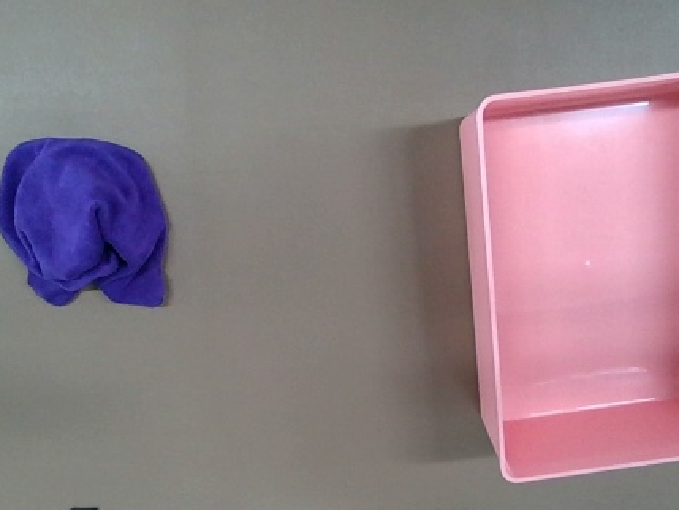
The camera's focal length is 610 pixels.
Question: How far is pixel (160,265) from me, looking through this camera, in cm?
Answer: 57.2 centimetres

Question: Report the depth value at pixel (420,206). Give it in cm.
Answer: 57.9 centimetres

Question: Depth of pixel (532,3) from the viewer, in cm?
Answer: 55.6 centimetres

